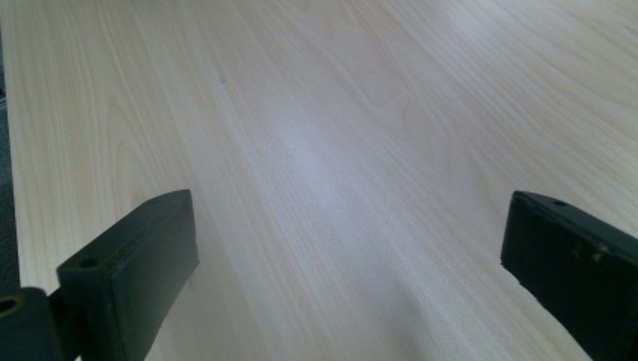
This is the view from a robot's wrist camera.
Looking at the point at <276, 253> and the point at <78, 176>, the camera sits closer to the point at <276, 253>.
The camera's distance to the point at <36, 182> comes out to 206 millimeters.
The camera sees the point at <121, 63> at a depth of 251 millimeters.
The range from the camera to the point at <310, 324> is 157 millimeters.
The point at <328, 92> has a depth from the camera of 224 millimeters.
The straight-line distance between the point at <328, 92> and the point at <78, 176> is 170 millimeters.
